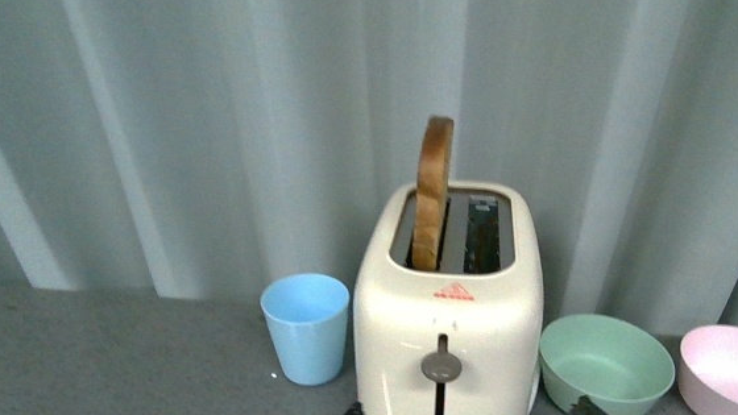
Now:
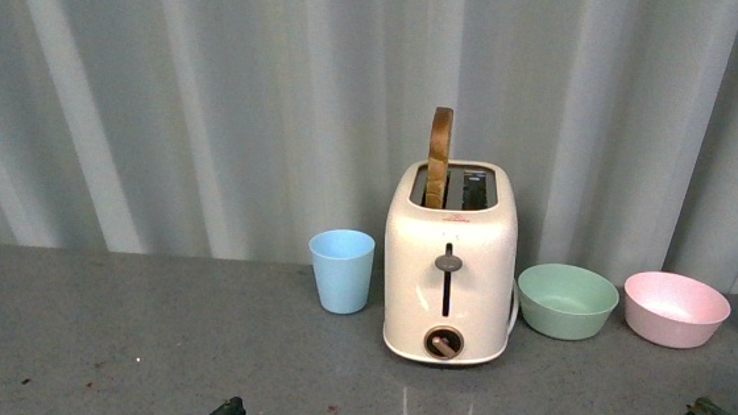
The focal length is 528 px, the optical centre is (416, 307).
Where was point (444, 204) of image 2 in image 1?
[440, 253]
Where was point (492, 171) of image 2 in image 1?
[507, 200]
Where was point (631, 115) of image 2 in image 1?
[696, 119]
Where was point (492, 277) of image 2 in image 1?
[504, 374]
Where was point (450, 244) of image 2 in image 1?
[444, 335]
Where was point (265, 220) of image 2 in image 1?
[218, 250]
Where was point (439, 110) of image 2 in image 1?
[433, 121]
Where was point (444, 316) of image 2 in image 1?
out of view
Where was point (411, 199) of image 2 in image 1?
[392, 254]
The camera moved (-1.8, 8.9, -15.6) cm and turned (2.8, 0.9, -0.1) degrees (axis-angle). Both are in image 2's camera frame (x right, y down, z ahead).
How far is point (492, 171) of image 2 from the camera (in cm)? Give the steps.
Match in image 1: (507, 200)
Lens distortion: small
Without the rotation = (507, 200) rotated by (-2.8, -0.9, 0.1) degrees = (498, 227)
Disparity in y = 227 - 171 = 56 px
Pixels from centre = 227 - 307 = -80 px
Depth = (focal length * move down - pixels from centre * move ahead) / disparity = (528 * 8.9 - (-80) * (-15.6)) / 56 = (4699.2 - 1248) / 56 = 3451.2 / 56 = 61.6 cm
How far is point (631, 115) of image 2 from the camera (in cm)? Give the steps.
Match in image 1: (696, 119)
Lens distortion: small
Without the rotation = (696, 119) rotated by (-2.8, -0.9, 0.1) degrees = (681, 149)
Disparity in x = 681 - 631 = 50 px
Pixels from centre = 681 - 416 = 265 px
Depth = (focal length * move right - pixels from centre * move ahead) / disparity = (528 * (-1.8) - 265 * (-15.6)) / 50 = (-950.4 - (-4134)) / 50 = 3183.6 / 50 = 63.7 cm
